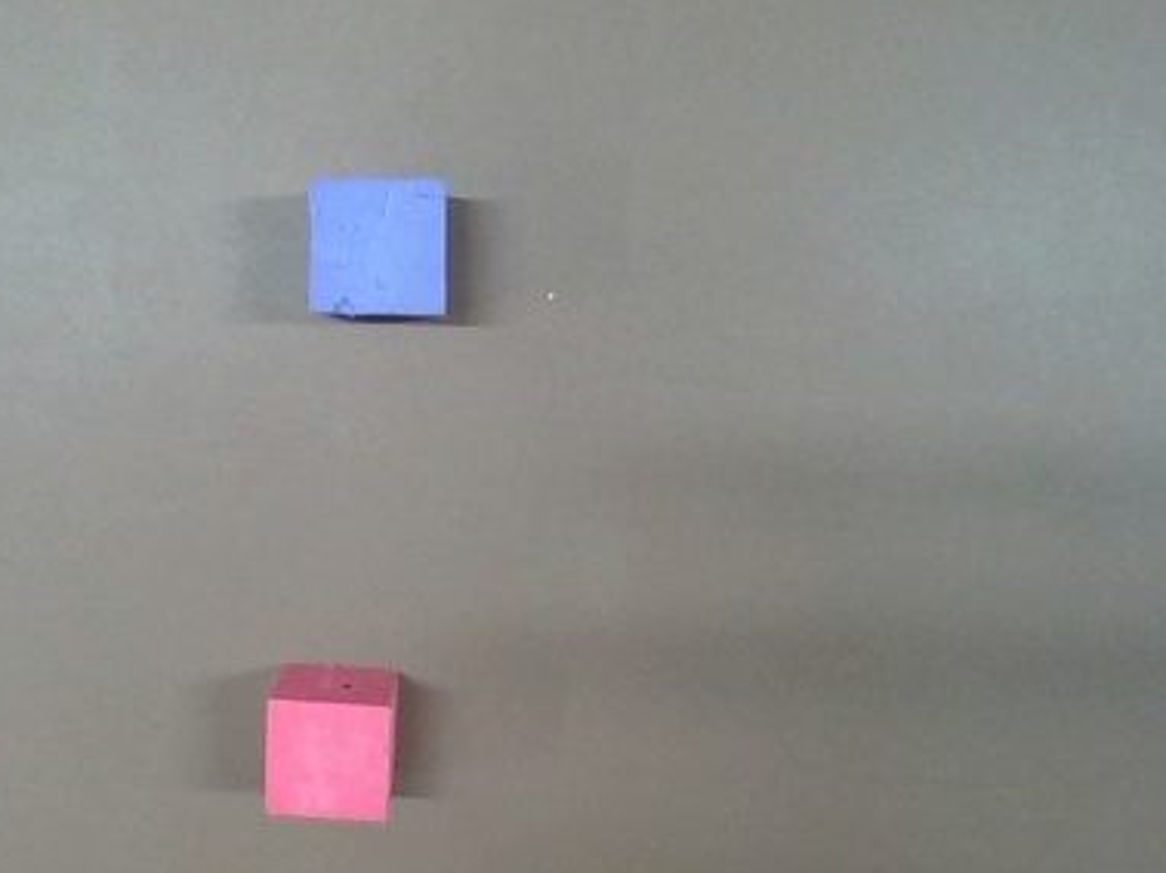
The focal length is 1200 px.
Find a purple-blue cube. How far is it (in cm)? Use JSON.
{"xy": [374, 226], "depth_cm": 53.3}
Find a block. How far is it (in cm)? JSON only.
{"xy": [331, 714], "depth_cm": 57.5}
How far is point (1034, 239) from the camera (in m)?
0.580
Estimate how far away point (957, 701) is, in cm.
62.2
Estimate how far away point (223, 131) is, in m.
0.583
